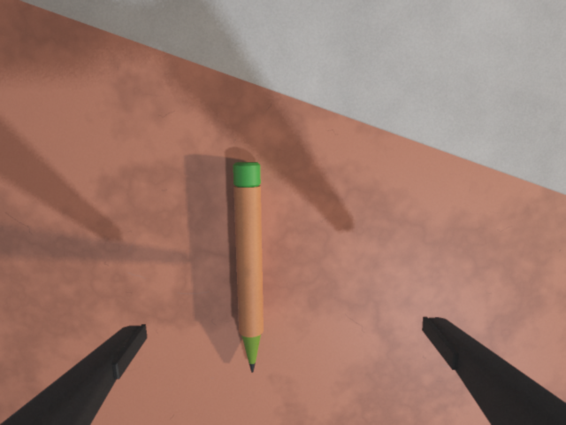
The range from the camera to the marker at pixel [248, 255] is 14.0 centimeters.
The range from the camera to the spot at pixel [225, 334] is 15.9 centimeters.
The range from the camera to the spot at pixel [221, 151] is 14.2 centimeters.
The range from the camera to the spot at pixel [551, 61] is 13.9 centimeters.
